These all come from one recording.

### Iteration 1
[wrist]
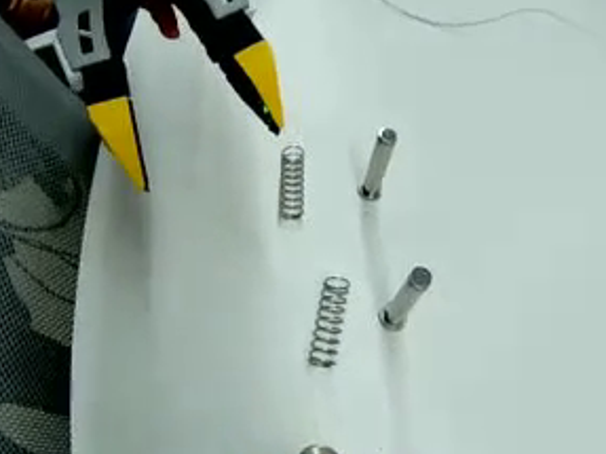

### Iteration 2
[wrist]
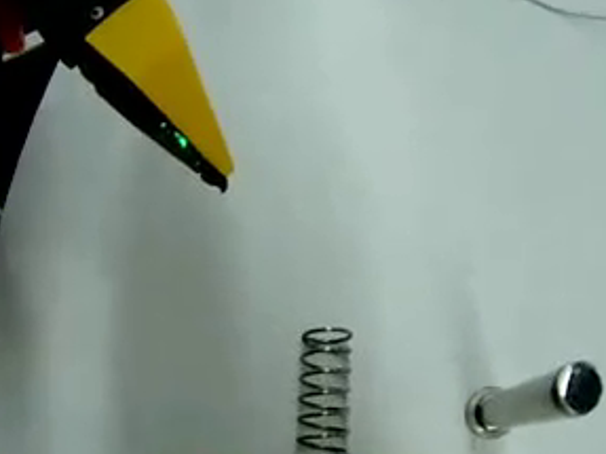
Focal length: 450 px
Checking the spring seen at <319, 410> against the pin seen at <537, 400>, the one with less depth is the pin.
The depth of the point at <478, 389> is 5.0 inches.
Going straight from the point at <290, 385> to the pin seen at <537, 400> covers 3.0 inches.
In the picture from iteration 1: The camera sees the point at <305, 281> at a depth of 10.4 inches.
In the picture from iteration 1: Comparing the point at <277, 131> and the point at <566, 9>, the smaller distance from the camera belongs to the point at <277, 131>.
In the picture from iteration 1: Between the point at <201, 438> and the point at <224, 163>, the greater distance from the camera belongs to the point at <224, 163>.
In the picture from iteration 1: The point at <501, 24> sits 17.3 inches from the camera.
